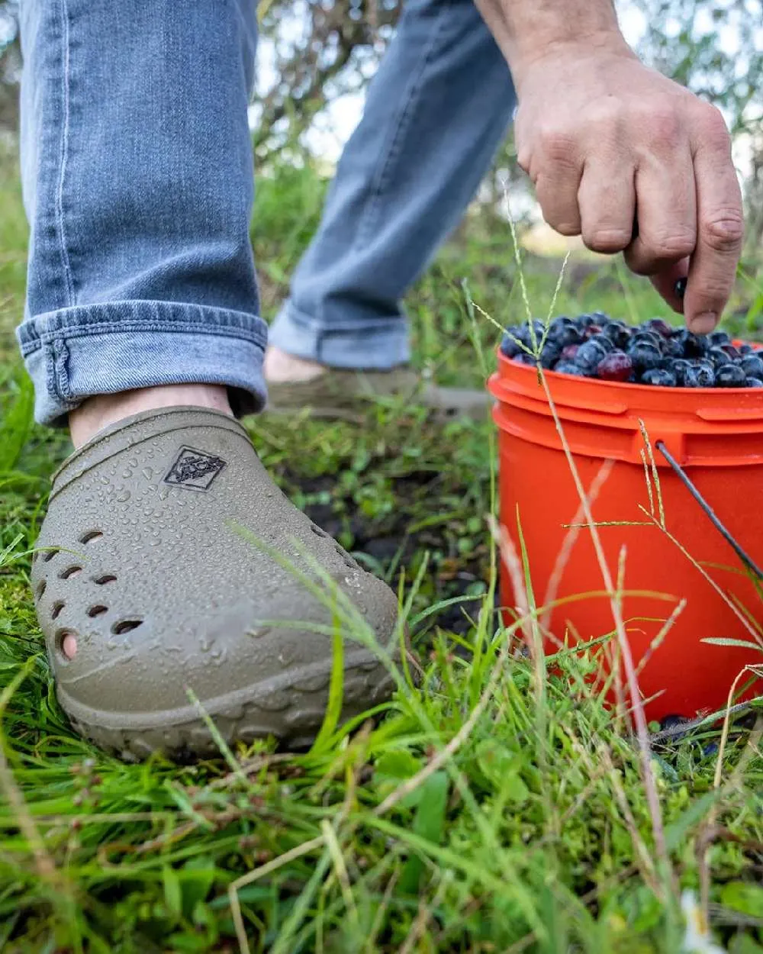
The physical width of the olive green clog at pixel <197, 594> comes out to 12.3 cm.
